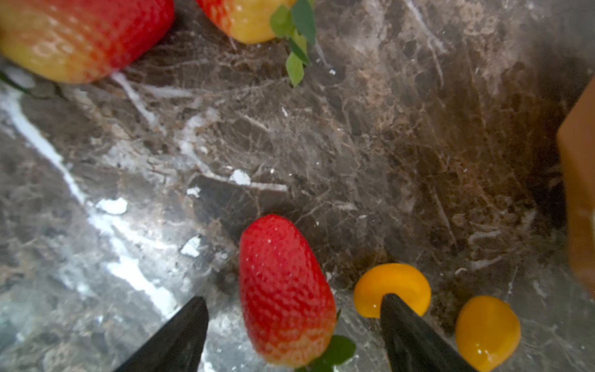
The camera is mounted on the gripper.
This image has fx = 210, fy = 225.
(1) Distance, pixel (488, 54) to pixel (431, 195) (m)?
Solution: 0.087 m.
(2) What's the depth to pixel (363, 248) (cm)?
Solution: 12.1 cm.
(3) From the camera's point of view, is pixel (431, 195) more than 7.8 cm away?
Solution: Yes.
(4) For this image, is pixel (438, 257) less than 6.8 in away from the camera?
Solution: Yes.
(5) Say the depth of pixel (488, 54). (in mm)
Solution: 129 mm.
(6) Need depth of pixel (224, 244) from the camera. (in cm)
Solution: 10.7 cm.
